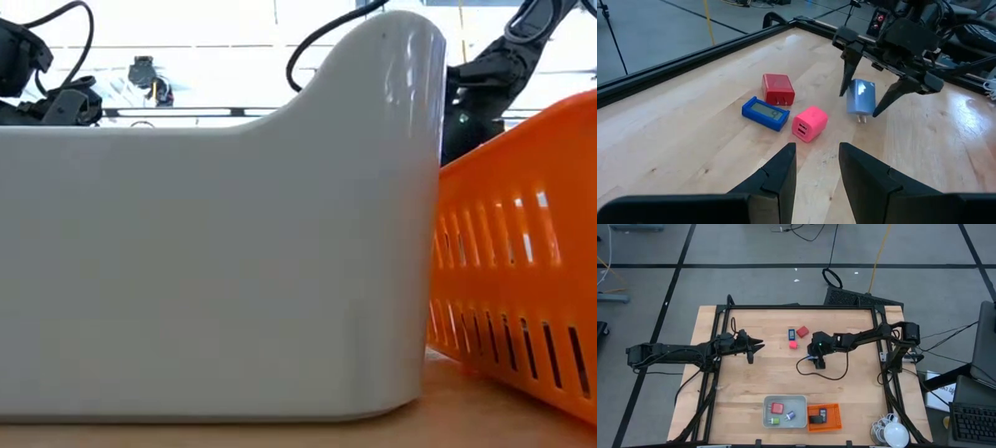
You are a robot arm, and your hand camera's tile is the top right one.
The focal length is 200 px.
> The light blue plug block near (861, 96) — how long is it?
Around 73 mm, longest side.
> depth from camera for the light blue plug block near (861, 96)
It's about 330 mm away.
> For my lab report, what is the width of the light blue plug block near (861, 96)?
roughly 47 mm
